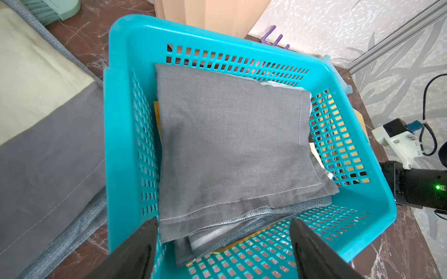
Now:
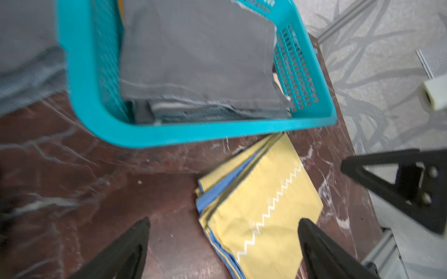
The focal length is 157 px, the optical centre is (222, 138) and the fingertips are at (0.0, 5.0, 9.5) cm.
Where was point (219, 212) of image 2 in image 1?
out of view
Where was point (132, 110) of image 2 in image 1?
[172, 246]
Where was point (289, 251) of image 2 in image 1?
out of view
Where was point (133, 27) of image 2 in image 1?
[170, 147]
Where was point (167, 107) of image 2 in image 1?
[206, 241]
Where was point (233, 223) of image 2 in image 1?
out of view
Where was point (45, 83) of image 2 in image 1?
[92, 222]
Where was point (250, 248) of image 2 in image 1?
out of view
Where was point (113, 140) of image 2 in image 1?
out of view
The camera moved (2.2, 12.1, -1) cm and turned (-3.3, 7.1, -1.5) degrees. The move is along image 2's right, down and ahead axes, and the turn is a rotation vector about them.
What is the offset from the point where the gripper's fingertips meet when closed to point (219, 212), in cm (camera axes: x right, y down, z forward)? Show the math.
Match in image 1: out of view, so can't triangulate
Estimated depth ≈ 21.0 cm
Right of the camera ≈ -0.4 cm
Down from the camera ≈ 9.3 cm
Offset = (right, down, depth) − fingertips = (-0.4, 9.3, 21.0) − (0.0, 5.0, 9.5) = (-0.4, 4.3, 11.5) cm
Between the fingers? no
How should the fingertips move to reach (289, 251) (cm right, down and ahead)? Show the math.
Match in image 1: out of view, so can't triangulate
Estimated depth ≈ 25.8 cm
Right of the camera ≈ 11.0 cm
Down from the camera ≈ 17.5 cm
Offset = (right, down, depth) − fingertips = (11.0, 17.5, 25.8) − (0.0, 5.0, 9.5) = (11.0, 12.5, 16.3) cm
Between the fingers? no
